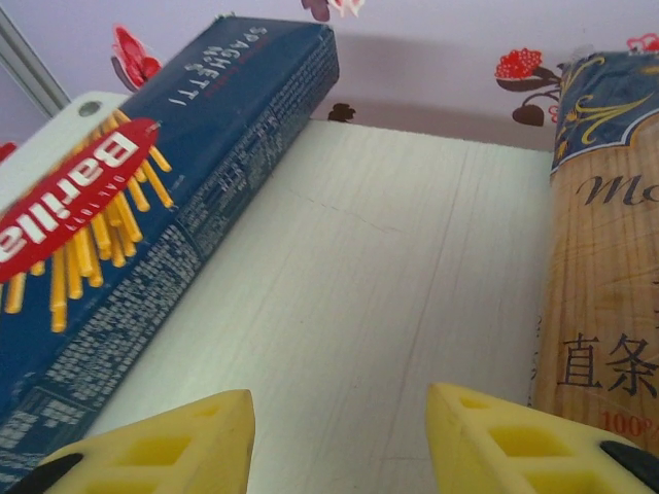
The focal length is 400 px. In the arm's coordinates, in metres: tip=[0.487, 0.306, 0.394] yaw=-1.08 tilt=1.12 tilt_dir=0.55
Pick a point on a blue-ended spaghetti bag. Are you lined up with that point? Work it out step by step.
Blue-ended spaghetti bag: at (608, 257)
Spot straight below the gripper: (352, 436)
Offset right in the image ~ 0.075 m
Offset up in the image ~ 0.036 m
Image right, in the arm's axes = (cos(yaw), sin(yaw)) = (cos(-1.08), sin(-1.08)) = (0.471, -0.882)
Image up, in the arm's axes = (-sin(yaw), cos(yaw)) = (0.882, 0.471)
Move = offset right * image right + offset up * image up = 0.075 * (0.471, -0.882) + 0.036 * (0.882, 0.471) = (0.067, -0.049) m
Goal = tip + move = (0.487, 0.306) + (0.067, -0.049) = (0.554, 0.257) m
Length of the move = sqrt(0.067**2 + (-0.049)**2) = 0.083 m
Lined up (within 0.02 m)? 0.083 >= 0.02, so no
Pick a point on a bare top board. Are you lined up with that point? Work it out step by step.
Bare top board: at (360, 298)
Spot straight below the gripper: (352, 436)
Offset right in the image ~ 0.004 m
Offset up in the image ~ 0.044 m
Image right, in the arm's axes = (cos(yaw), sin(yaw)) = (cos(-1.08), sin(-1.08)) = (0.471, -0.882)
Image up, in the arm's axes = (-sin(yaw), cos(yaw)) = (0.882, 0.471)
Move = offset right * image right + offset up * image up = 0.004 * (0.471, -0.882) + 0.044 * (0.882, 0.471) = (0.041, 0.017) m
Goal = tip + move = (0.487, 0.306) + (0.041, 0.017) = (0.528, 0.323) m
Length of the move = sqrt(0.041**2 + 0.017**2) = 0.044 m
Lined up (within 0.02 m)? 0.044 >= 0.02, so no
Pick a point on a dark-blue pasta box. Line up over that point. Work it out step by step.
Dark-blue pasta box: at (154, 226)
Spot straight below the gripper: (352, 436)
Offset right in the image ~ -0.059 m
Offset up in the image ~ 0.058 m
Image right, in the arm's axes = (cos(yaw), sin(yaw)) = (cos(-1.08), sin(-1.08)) = (0.471, -0.882)
Image up, in the arm's axes = (-sin(yaw), cos(yaw)) = (0.882, 0.471)
Move = offset right * image right + offset up * image up = -0.059 * (0.471, -0.882) + 0.058 * (0.882, 0.471) = (0.023, 0.079) m
Goal = tip + move = (0.487, 0.306) + (0.023, 0.079) = (0.510, 0.385) m
Length of the move = sqrt(0.023**2 + 0.079**2) = 0.082 m
Lined up already (within 0.02 m)? 0.082 >= 0.02, so no
